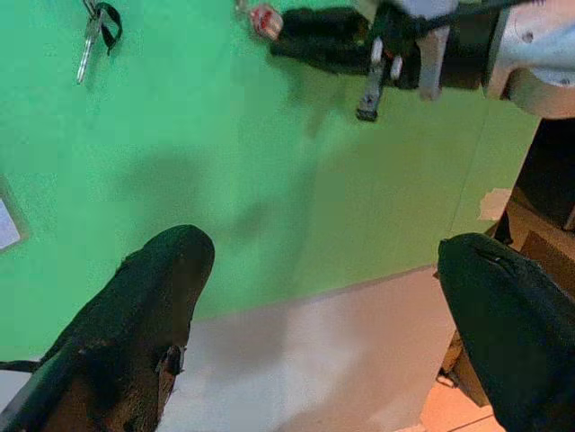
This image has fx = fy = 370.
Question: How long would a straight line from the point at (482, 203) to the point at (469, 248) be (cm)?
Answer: 40 cm.

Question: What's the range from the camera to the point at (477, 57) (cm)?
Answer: 20 cm.

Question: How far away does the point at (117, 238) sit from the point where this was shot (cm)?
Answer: 30 cm.

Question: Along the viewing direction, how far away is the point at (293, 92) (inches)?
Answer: 11 in.

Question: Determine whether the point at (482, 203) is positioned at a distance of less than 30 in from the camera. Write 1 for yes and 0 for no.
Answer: 1

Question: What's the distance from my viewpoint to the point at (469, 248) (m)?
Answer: 0.09 m.

